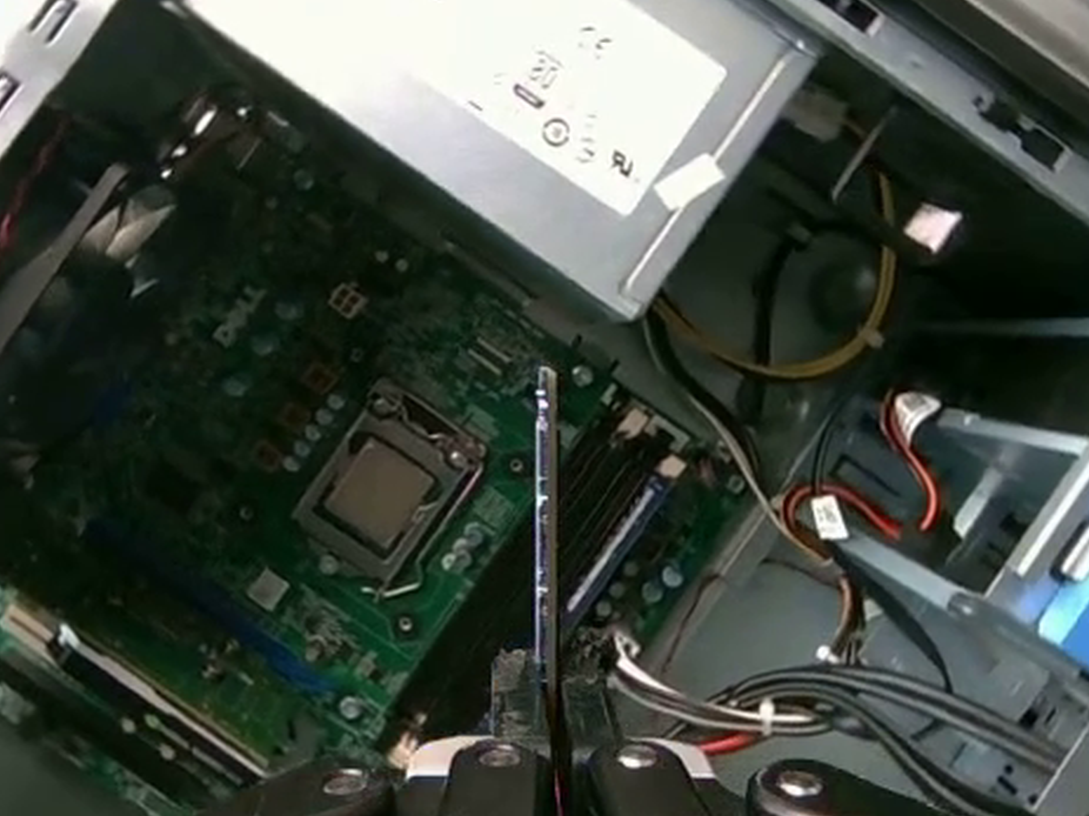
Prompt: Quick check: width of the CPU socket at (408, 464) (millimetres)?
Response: 48 mm

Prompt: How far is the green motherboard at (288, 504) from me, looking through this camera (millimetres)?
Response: 359 mm

